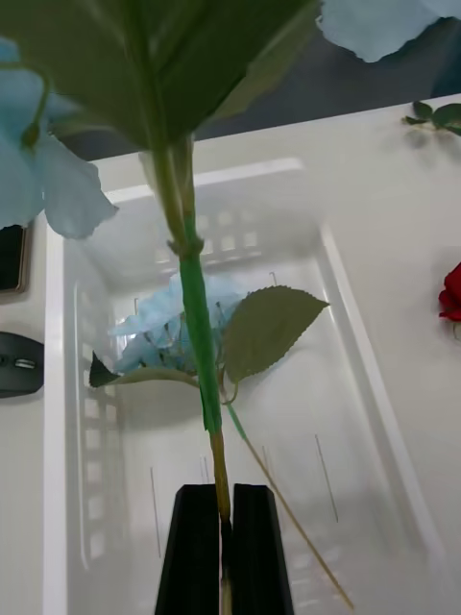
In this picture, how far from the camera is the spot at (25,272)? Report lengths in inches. 18.0
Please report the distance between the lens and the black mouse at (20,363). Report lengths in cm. 39.1
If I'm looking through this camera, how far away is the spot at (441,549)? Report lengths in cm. 29.0
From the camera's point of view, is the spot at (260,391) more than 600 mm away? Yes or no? No.
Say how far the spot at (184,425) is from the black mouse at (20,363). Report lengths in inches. 7.3
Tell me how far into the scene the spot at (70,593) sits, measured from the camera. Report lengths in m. 0.239
